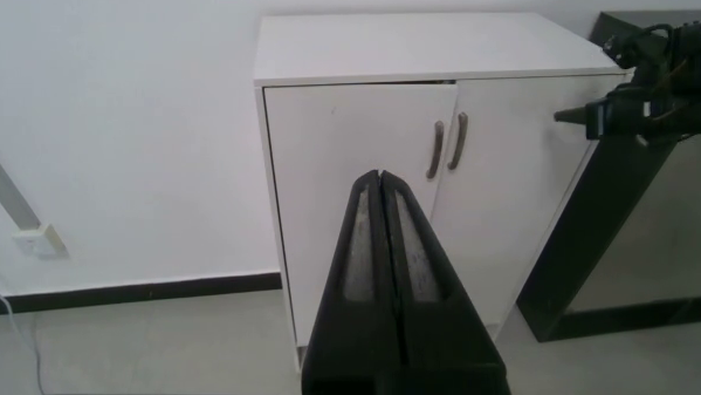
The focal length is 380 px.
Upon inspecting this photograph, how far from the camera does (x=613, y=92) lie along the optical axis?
446mm

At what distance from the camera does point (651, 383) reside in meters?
0.995

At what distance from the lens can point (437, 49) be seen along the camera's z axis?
53.9cm

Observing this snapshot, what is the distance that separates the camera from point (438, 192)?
2.015 feet

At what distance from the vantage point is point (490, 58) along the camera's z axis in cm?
52.6

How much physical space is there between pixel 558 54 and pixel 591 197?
39.4cm

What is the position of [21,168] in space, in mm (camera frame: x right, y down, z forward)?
(-690, -62, 792)

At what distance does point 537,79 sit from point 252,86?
507mm

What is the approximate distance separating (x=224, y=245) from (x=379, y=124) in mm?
668

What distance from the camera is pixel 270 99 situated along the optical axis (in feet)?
1.506

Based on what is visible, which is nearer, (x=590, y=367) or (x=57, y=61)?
(x=57, y=61)

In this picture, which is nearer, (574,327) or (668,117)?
(668,117)

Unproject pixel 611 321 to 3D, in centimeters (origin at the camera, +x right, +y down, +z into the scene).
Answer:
(71.4, 34.0, 103.7)

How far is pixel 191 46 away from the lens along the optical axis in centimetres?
69.3

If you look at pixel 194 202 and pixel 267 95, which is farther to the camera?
pixel 194 202

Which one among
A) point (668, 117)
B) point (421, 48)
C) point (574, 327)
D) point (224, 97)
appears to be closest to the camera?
point (668, 117)

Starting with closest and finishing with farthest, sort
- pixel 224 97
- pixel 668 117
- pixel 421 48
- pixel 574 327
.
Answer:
1. pixel 668 117
2. pixel 421 48
3. pixel 224 97
4. pixel 574 327

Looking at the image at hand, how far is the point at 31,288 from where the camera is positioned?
1.014 meters

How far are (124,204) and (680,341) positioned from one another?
1539mm

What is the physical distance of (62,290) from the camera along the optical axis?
103.0cm

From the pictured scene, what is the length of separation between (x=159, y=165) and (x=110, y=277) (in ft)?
1.365

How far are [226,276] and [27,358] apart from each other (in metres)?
0.535

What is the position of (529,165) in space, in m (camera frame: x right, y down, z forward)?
(0.287, -0.051, 0.613)
